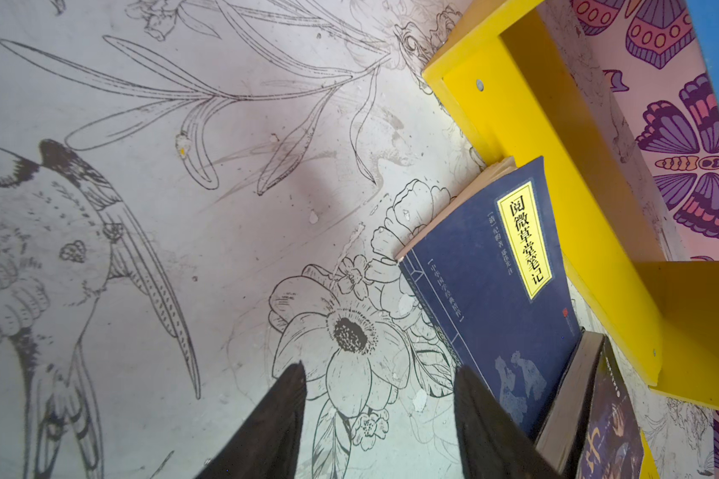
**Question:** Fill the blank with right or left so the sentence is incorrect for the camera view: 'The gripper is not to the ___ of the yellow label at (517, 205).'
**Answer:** left

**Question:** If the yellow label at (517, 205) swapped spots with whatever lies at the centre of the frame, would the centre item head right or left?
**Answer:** right

